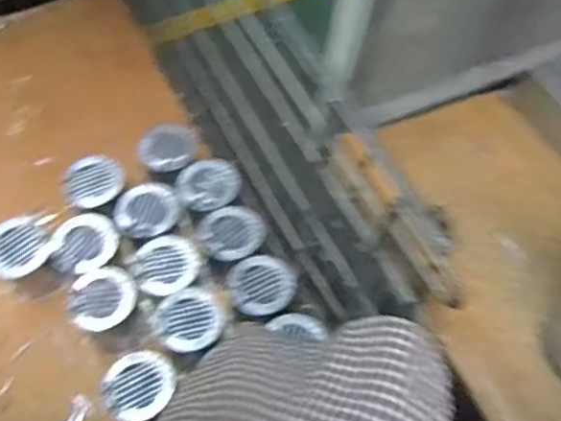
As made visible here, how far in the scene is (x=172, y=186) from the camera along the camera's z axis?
0.861 m

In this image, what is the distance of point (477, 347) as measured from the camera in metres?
0.453

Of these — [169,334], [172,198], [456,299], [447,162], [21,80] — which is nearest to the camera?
[456,299]

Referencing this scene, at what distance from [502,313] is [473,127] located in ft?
0.637

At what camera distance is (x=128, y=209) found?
834mm

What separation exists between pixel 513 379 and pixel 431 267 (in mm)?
108

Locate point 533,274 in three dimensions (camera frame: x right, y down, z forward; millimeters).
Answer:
(216, 55, 490)

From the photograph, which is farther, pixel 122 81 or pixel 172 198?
pixel 122 81

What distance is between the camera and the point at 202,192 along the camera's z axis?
855 millimetres

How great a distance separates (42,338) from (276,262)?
0.370m

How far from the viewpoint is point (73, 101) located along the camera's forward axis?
3.597ft

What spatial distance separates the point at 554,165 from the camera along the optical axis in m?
0.546

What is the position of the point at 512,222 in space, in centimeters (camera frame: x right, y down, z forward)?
(21.1, 1.0, 51.9)

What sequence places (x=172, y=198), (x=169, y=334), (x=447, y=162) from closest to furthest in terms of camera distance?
1. (x=447, y=162)
2. (x=169, y=334)
3. (x=172, y=198)

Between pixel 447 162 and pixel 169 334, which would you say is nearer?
pixel 447 162

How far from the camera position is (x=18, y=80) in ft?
3.601

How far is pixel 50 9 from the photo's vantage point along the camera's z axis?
1180 mm

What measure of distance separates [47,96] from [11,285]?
414 mm

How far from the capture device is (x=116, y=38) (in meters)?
1.161

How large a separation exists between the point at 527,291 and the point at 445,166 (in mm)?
138

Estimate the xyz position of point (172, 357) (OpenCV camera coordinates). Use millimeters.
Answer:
(-142, 192, 742)

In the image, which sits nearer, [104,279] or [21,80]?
[104,279]

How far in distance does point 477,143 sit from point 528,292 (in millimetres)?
159
